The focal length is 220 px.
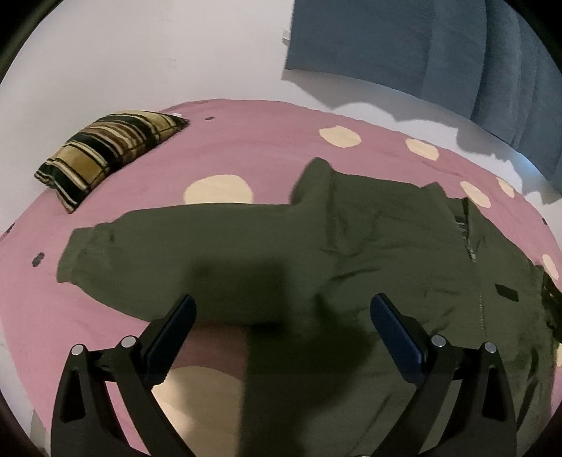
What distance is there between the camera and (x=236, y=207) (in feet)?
0.903

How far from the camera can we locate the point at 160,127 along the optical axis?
1.474ft

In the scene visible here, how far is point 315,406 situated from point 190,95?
46.91 inches

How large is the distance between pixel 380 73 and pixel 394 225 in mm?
565

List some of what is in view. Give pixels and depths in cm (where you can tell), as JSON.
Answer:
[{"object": "olive-green zip jacket", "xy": [369, 253], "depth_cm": 23.0}, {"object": "striped black-and-yellow pillow", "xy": [108, 148], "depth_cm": 33.9}, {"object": "pink spotted bed cover", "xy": [245, 158], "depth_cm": 38.0}, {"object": "blue curtain", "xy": [438, 46]}]

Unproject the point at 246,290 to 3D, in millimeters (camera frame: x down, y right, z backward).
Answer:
(51, -32, -183)

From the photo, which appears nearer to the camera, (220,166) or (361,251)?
(361,251)

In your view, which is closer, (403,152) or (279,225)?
(279,225)

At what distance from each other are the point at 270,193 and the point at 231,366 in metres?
0.237

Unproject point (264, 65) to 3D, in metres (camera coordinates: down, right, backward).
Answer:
(-0.671, -0.076, -0.664)

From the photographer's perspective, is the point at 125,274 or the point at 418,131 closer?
the point at 125,274

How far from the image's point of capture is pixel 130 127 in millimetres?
389

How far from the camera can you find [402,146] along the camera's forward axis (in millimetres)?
465

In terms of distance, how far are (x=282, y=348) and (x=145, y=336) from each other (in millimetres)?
118

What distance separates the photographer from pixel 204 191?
1.017ft

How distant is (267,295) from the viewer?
0.580 ft

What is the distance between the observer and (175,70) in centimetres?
72.6

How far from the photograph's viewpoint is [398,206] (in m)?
0.295
